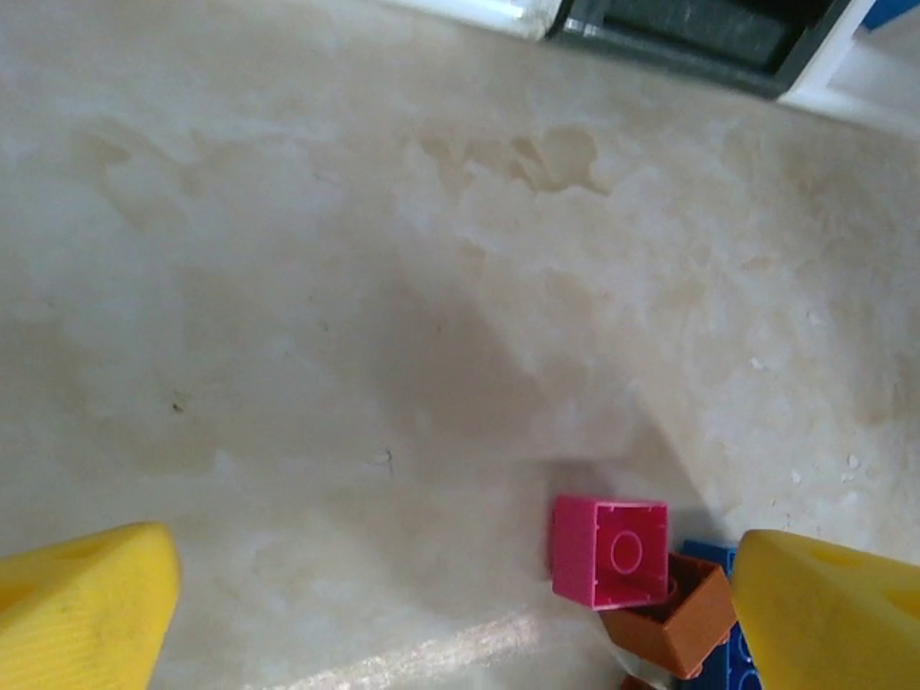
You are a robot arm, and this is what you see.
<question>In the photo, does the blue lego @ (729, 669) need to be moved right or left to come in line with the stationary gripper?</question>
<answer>left</answer>
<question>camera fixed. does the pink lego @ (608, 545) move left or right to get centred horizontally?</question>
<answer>left</answer>
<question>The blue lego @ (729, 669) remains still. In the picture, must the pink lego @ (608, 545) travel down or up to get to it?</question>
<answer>down</answer>
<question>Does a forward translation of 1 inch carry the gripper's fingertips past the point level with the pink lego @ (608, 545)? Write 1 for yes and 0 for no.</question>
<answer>0</answer>
